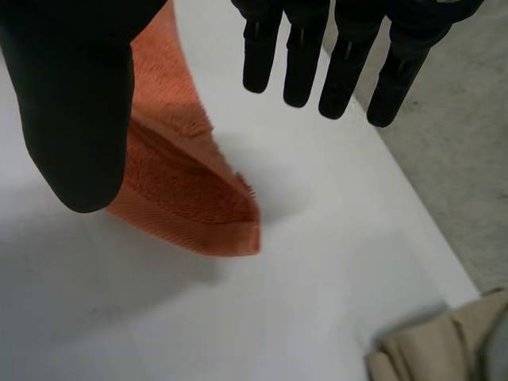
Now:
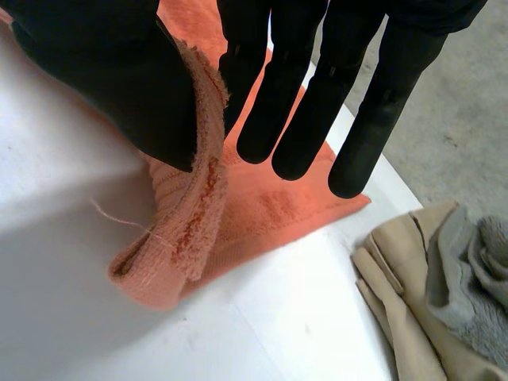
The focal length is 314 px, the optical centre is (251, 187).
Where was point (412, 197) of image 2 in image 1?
[453, 258]
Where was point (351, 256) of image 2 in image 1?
[365, 357]
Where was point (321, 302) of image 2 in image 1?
out of view
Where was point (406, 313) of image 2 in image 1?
out of view
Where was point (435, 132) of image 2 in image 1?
[489, 187]
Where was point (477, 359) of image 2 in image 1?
out of view
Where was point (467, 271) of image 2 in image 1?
out of view
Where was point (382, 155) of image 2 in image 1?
[422, 205]
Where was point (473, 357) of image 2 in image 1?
out of view
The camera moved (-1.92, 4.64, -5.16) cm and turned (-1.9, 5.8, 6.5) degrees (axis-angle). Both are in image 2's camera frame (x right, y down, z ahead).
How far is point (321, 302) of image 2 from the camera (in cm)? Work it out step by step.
In image 1: out of view, so can't triangulate
Estimated depth: about 23.4 cm
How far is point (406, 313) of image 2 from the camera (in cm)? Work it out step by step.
In image 1: out of view, so can't triangulate
Estimated depth: about 25.0 cm
